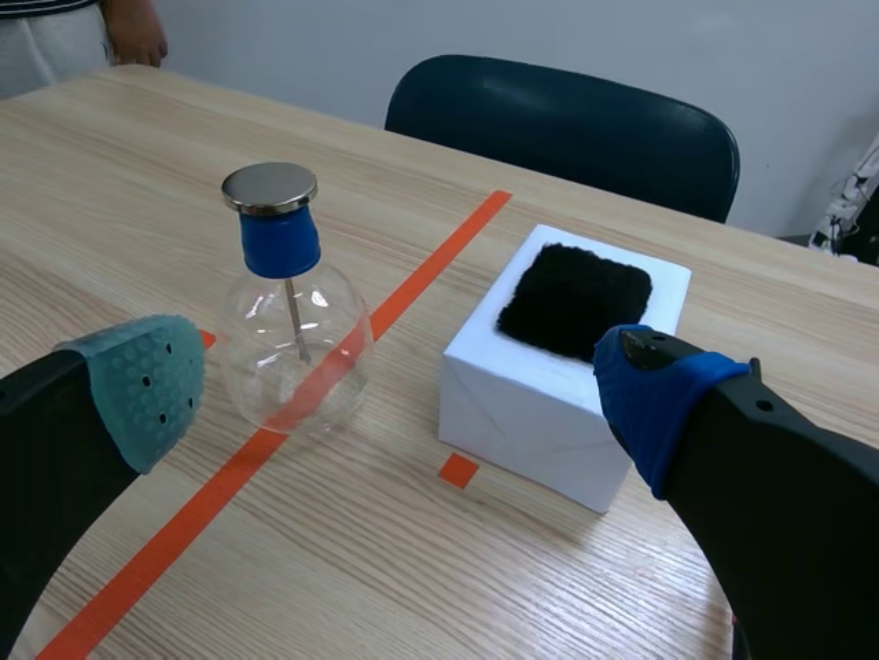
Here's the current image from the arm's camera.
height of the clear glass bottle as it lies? approx. 155 mm
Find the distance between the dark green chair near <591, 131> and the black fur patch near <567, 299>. approx. 386 mm
